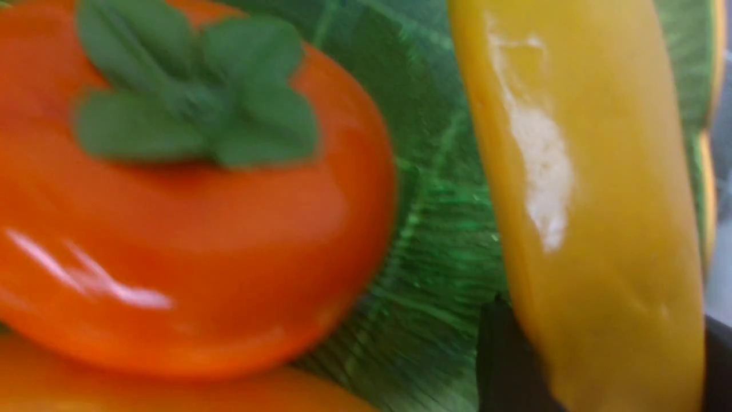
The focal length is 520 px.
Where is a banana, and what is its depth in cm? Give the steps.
Location: (595, 171)
Edges: (497, 219), (689, 185)
Size in the image = sqrt((689 - 497)**2 + (219 - 185)**2) = 195 px
Physical size ~ 3.2 cm
Distance = focal length * physical size / size in the image = 520 * 3.2 / 195 = 8.5 cm
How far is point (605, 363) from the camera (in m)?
0.09
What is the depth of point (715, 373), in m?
0.09
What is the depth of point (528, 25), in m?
0.08
